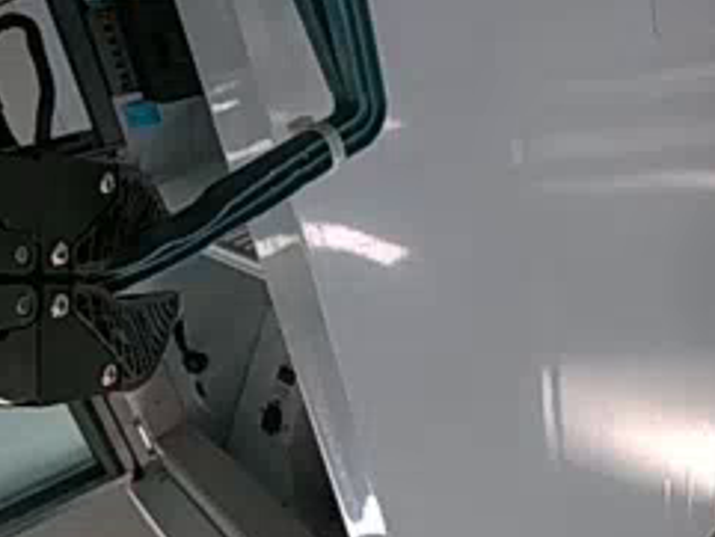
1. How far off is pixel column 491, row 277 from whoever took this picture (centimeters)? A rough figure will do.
32 centimeters
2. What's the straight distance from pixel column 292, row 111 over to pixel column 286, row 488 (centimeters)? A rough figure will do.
61 centimeters
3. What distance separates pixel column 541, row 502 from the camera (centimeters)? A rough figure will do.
39 centimeters
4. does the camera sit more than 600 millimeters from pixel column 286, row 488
yes
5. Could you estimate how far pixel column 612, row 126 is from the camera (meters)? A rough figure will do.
0.35 meters
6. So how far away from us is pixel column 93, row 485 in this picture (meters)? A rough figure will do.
0.77 meters
